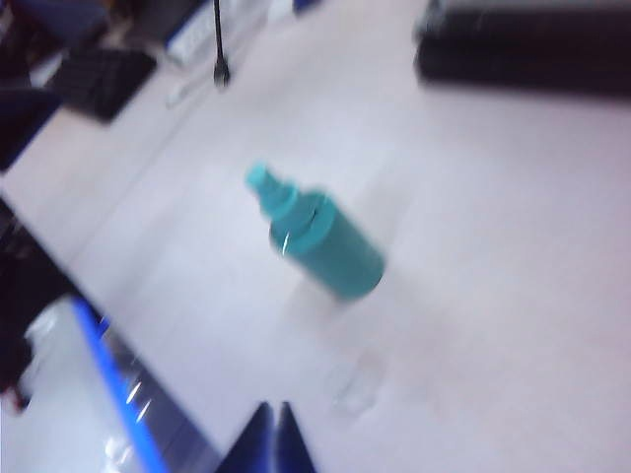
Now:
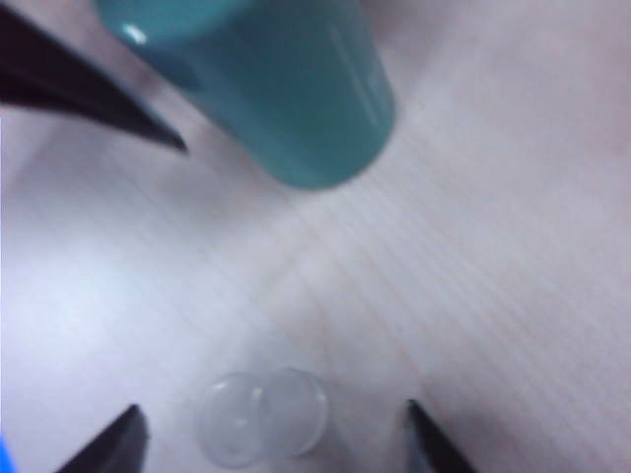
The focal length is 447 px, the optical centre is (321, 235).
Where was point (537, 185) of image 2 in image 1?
[450, 277]
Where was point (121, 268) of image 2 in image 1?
[271, 355]
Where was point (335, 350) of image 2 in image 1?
[379, 364]
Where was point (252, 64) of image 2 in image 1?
[329, 251]
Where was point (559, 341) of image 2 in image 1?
[468, 336]
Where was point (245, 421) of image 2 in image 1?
[344, 406]
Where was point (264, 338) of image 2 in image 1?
[347, 368]
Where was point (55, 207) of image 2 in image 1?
[231, 334]
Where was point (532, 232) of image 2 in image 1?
[451, 296]
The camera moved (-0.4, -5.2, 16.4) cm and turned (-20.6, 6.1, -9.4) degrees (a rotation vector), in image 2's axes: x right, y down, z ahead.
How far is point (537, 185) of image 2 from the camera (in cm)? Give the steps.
Match in image 1: (450, 277)
Lens distortion: small
Corrected for the turn = (450, 277) rotated by (20.6, -6.1, 9.4) degrees = (407, 132)
Shift in x = 407 - 537 = -130 px
Pixels from centre = 407 - 321 = 86 px
Depth = (focal length · move right - pixels from centre · move ahead) / shift = (447 · (-0.4) - 86 · 16.4) / (-130) = (-178.8 - 1410.4) / (-130) = -1589.2 / (-130) = 12.2 cm
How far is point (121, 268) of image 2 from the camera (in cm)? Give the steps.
Match in image 1: (271, 355)
Lens distortion: small
Corrected for the turn = (271, 355) rotated by (20.6, -6.1, 9.4) degrees = (218, 179)
Shift in x = 218 - 121 = 97 px
Pixels from centre = 218 - 321 = -103 px
Depth = (focal length · move right - pixels from centre · move ahead) / shift = (447 · (-0.4) - (-103) · 16.4) / 97 = (-178.8 - (-1689.2)) / 97 = 1510.4 / 97 = 15.6 cm
